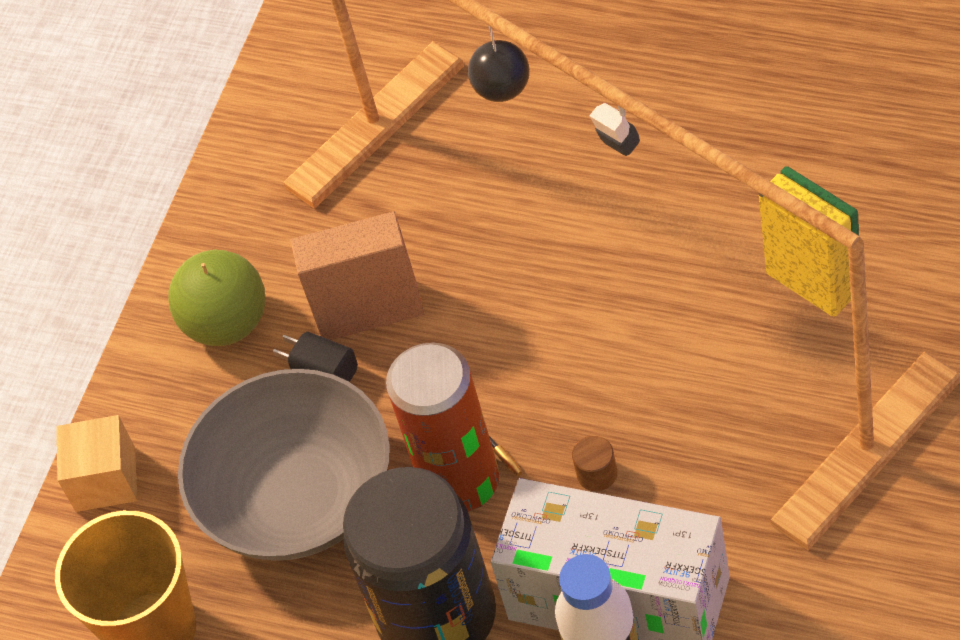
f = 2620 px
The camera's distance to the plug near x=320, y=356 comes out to 1.8 meters.
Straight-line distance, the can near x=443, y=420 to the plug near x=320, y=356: 0.2 meters.
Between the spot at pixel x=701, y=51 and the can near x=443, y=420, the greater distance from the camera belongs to the spot at pixel x=701, y=51.
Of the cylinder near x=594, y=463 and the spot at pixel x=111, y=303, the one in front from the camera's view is the cylinder near x=594, y=463.
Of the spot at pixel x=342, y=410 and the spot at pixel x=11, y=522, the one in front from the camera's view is the spot at pixel x=342, y=410.
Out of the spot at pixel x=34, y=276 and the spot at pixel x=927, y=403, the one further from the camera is the spot at pixel x=34, y=276.
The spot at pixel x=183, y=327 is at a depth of 1.8 meters.
